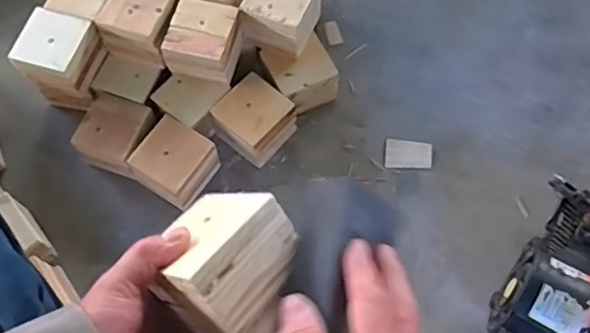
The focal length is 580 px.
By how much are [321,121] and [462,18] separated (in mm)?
327

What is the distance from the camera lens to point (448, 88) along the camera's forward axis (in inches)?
38.02

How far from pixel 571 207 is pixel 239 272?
60.3 centimetres

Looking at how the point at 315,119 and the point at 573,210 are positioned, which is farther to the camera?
the point at 315,119

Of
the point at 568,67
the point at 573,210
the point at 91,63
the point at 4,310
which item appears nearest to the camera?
the point at 4,310

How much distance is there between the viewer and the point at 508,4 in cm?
103.5

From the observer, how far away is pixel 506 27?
101.2 centimetres

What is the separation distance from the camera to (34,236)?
31.41 inches

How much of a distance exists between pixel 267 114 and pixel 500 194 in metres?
0.372

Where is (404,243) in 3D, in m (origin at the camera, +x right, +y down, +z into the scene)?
(0.159, 0.113, 0.848)

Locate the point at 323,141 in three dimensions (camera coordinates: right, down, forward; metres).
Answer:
(0.046, -0.040, 0.933)

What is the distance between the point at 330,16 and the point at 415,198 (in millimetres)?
376

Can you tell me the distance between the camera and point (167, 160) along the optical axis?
83.4 cm

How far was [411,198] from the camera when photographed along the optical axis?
2.875ft

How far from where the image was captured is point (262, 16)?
0.858 meters

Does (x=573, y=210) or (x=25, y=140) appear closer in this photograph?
(x=573, y=210)

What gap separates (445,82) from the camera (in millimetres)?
971

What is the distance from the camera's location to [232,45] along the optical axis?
871 mm

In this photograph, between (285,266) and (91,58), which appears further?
(91,58)

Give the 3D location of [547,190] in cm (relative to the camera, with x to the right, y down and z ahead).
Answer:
(38.2, 3.6, 88.0)

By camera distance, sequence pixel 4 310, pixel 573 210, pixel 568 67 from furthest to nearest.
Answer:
pixel 568 67 → pixel 573 210 → pixel 4 310

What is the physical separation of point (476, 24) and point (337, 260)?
758 millimetres

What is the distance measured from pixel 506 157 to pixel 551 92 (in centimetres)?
15.2
